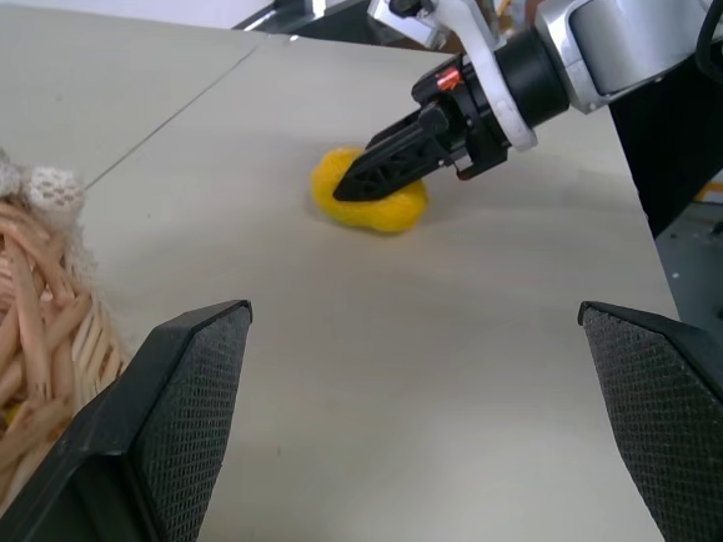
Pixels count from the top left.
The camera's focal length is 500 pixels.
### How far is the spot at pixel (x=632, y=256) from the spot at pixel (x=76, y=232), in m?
0.299

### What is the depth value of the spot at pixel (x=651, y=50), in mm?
221

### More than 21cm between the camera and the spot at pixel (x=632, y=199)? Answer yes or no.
Yes

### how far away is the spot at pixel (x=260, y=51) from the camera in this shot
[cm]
57.6

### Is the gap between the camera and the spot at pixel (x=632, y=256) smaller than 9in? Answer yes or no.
No

